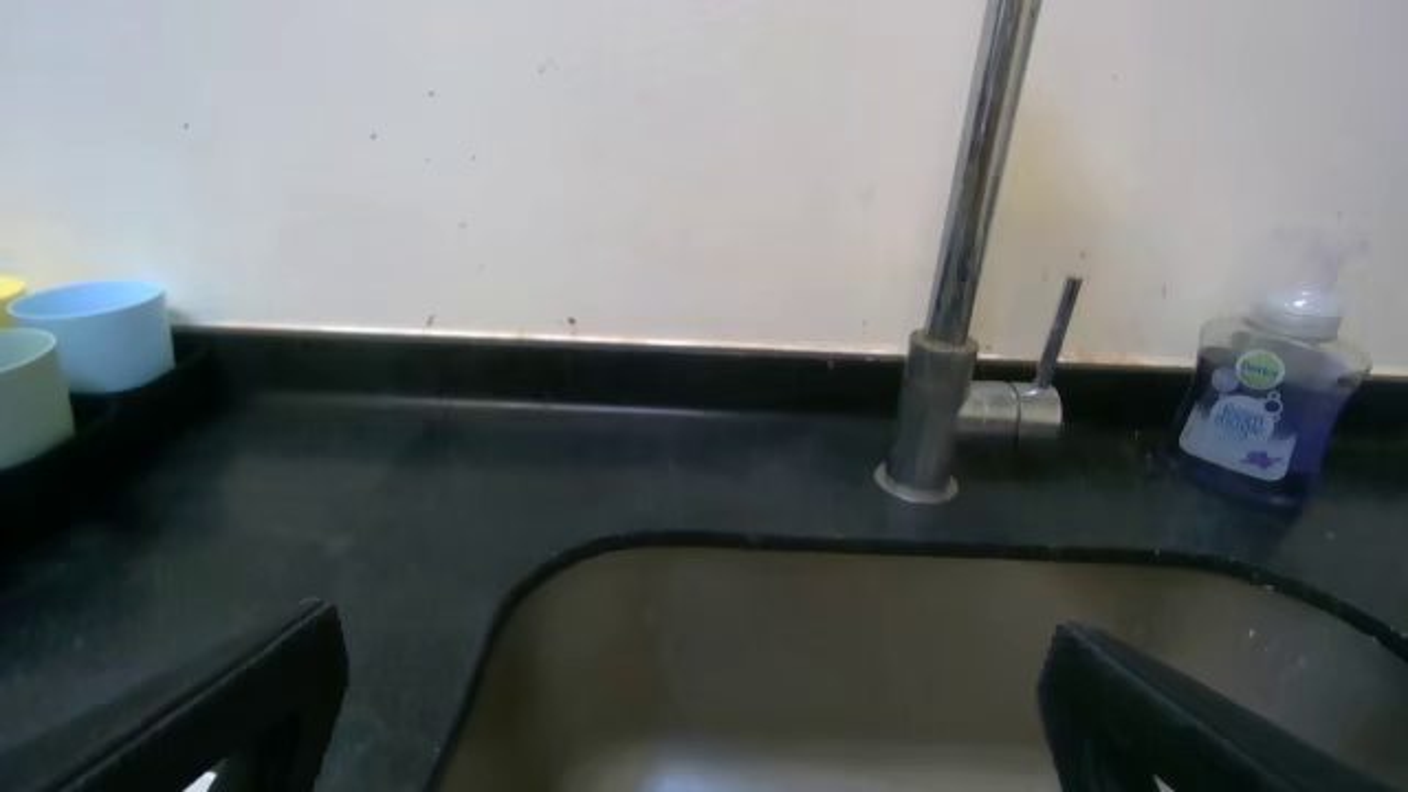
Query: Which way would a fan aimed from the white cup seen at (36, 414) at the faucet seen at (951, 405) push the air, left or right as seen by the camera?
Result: Right.
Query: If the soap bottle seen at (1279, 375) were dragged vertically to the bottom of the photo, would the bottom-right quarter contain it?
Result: Yes.
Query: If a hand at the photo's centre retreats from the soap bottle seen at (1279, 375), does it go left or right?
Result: Left.
